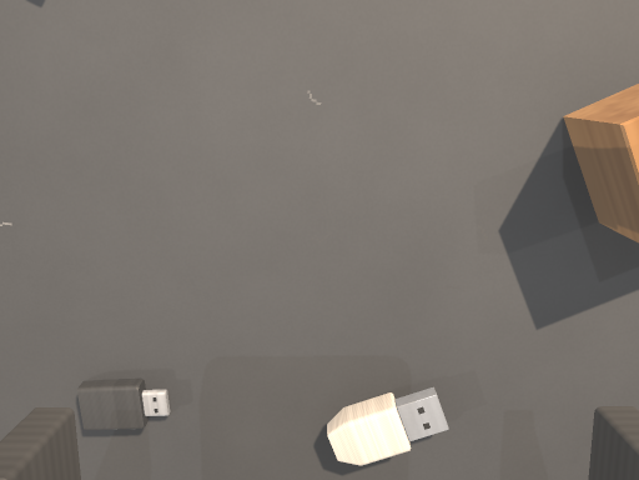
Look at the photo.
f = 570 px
For the next grasp on the plug, shift left or shift right?
A: right
B: left
B
So is the USB stick left of the fingers, or right of them?
A: right
B: left
A
Q: lateral offset of the spot at pixel (491,383) from the end effector's fingertips.
A: left 47 millimeters
B: right 47 millimeters
B
After going 60 millimeters forward, am I still short of the USB stick?
A: No
B: Yes
A
would 69 millimeters of forward travel leave the gripper short of the plug
A: Yes
B: No
B
alignment move for the spot at pixel (63,166)?
A: left 72 millimeters / down 51 millimeters
B: left 72 millimeters / up 51 millimeters
C: right 72 millimeters / up 51 millimeters
D: right 72 millimeters / down 51 millimeters
B
